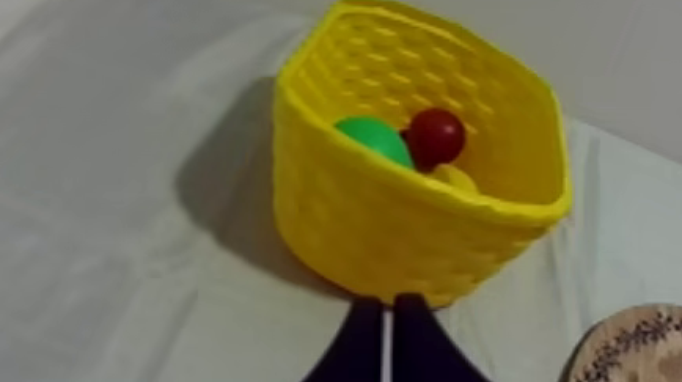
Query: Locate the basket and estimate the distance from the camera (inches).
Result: (396,214), 12.5 inches
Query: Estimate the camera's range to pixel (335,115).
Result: approx. 19.7 inches
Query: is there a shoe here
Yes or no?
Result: no
